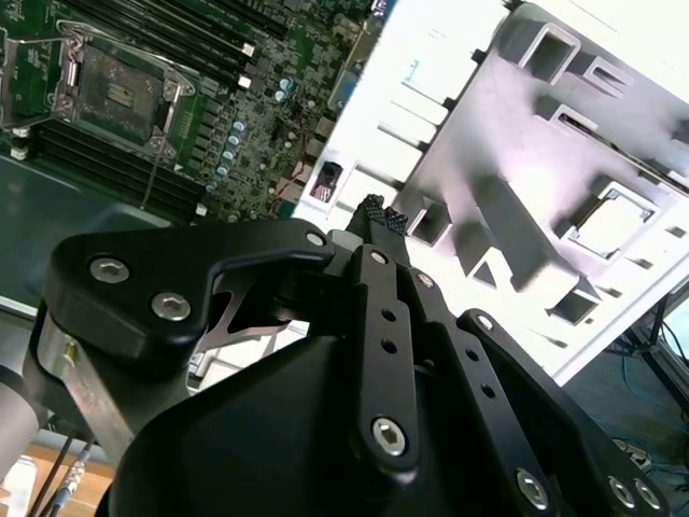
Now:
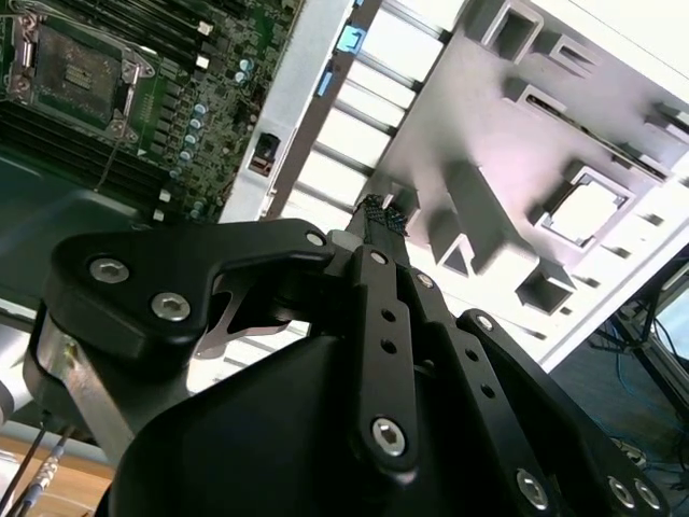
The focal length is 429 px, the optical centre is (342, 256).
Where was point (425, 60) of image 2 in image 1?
[459, 79]
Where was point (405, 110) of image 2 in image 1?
[437, 126]
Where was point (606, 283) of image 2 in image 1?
[628, 294]
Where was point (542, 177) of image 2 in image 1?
[569, 191]
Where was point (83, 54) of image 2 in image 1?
[126, 73]
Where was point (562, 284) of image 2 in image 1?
[588, 296]
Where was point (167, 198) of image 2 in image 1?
[203, 212]
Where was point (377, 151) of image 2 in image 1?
[408, 166]
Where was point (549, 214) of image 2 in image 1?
[576, 228]
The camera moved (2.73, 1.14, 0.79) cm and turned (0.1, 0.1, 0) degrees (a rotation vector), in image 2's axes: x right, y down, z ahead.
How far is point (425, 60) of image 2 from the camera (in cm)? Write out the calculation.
Same point in image 1: (459, 79)
Lens distortion: small
With the camera's turn undone = (459, 79) rotated by (-0.1, -0.1, 0) degrees = (458, 80)
Disparity in x = 458 − 425 = 33 px
Pixels from centre = 458 − 342 = 116 px
Depth = (focal length × move right − pixels from centre × move ahead) / disparity = (429 × 2.73 − 116 × 0.79) / 33 = (1171.17 − 91.64) / 33 = 1079.53 / 33 = 32.7 cm
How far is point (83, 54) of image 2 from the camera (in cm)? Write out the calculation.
Same point in image 1: (126, 73)
Lens distortion: small
With the camera's turn undone = (126, 73) rotated by (-0.1, -0.1, 0) degrees = (125, 74)
Disparity in x = 125 − 83 = 42 px
Pixels from centre = 125 − 342 = -217 px
Depth = (focal length × move right − pixels from centre × move ahead) / disparity = (429 × 2.73 − (-217) × 0.79) / 42 = (1171.17 − (-171.43)) / 42 = 1342.6 / 42 = 32.0 cm
